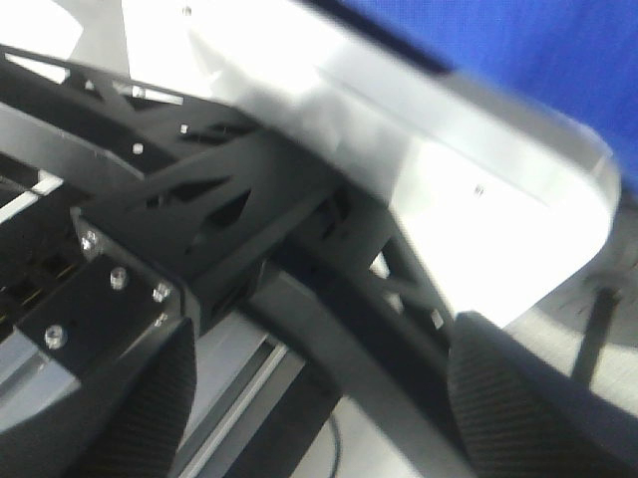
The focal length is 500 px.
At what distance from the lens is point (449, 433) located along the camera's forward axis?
0.307 meters

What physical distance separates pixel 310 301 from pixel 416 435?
0.109 m

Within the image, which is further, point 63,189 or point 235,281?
point 63,189

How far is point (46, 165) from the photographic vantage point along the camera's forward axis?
40.0 centimetres

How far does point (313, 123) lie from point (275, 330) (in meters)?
0.194

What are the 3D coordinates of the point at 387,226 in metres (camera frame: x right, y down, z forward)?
(0.061, 0.004, 0.443)

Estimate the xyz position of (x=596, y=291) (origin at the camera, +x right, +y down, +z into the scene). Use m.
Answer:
(0.664, 0.166, 1.205)

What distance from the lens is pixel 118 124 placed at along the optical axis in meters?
0.387

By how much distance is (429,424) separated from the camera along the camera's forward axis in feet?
1.021

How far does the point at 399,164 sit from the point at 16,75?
0.310 m

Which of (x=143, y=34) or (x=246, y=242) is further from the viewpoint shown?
(x=143, y=34)

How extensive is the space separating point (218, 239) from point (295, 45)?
0.643 feet

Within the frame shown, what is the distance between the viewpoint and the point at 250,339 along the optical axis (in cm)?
40.3

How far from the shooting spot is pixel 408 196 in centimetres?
46.5

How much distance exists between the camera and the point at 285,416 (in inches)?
14.90

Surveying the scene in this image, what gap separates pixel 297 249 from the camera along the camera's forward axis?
0.369m

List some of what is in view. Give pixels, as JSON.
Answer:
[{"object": "towel", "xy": [518, 51]}]

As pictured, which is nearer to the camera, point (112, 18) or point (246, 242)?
point (246, 242)
